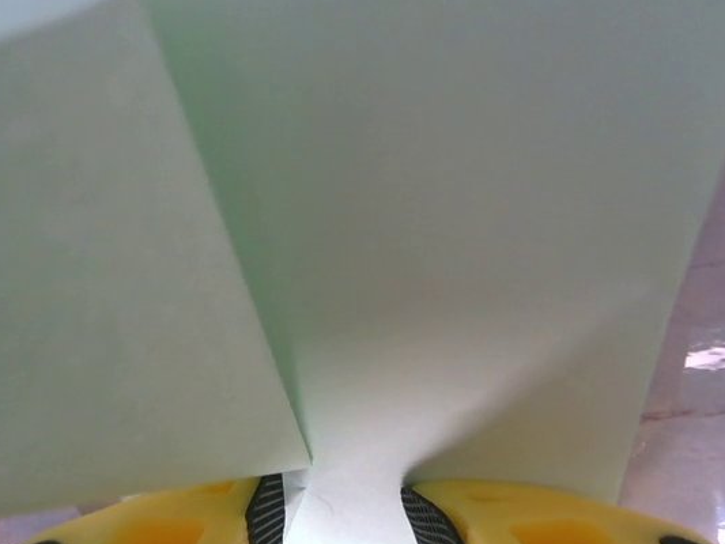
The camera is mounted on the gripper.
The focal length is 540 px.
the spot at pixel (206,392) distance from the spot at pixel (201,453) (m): 0.012
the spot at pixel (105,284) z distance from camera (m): 0.065
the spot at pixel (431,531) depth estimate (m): 0.076
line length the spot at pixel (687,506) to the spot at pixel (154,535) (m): 0.066
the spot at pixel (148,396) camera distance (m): 0.073
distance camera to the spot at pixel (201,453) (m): 0.079
